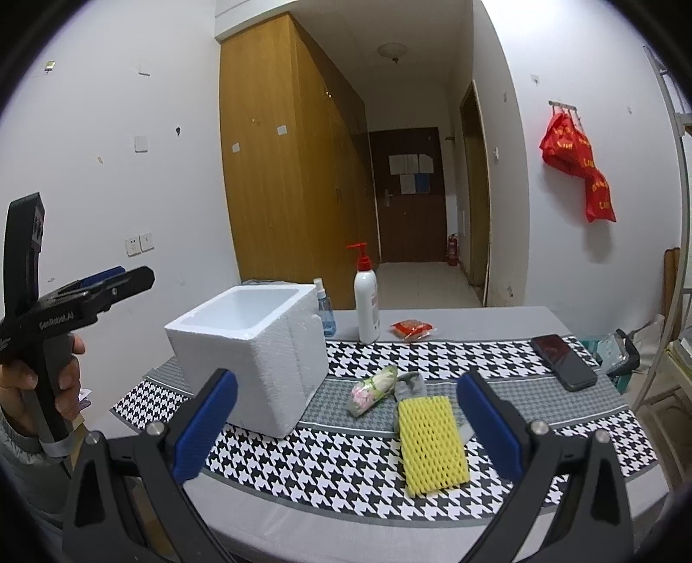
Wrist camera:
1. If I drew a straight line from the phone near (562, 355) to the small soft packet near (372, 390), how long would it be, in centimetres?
approximately 36.4 cm
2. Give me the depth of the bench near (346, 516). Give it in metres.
approximately 0.205 m
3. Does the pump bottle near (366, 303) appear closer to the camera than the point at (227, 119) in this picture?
yes
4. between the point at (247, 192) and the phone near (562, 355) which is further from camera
the point at (247, 192)
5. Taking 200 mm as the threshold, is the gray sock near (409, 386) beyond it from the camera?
yes
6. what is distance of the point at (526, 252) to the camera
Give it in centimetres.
approximately 119.9 cm
